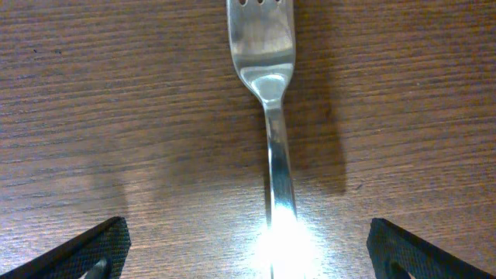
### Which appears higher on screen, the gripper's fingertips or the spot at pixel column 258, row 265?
The gripper's fingertips.

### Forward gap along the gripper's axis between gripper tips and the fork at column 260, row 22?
3.3 centimetres forward.

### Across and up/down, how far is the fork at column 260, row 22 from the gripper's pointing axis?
0.6 centimetres right; 7.2 centimetres up.

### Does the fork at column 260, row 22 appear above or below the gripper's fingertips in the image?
Above.

